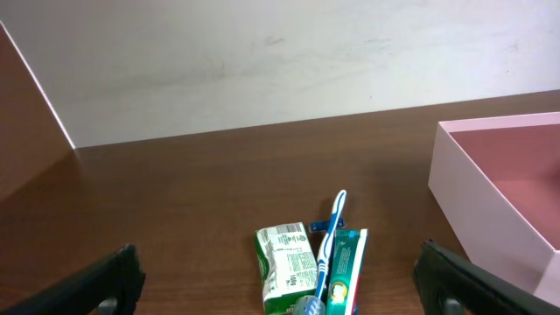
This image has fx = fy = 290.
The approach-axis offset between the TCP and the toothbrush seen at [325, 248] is 14.1 cm.
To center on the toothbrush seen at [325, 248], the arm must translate right.
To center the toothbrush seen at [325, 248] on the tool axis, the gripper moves 4.5 cm right and 13.1 cm down.
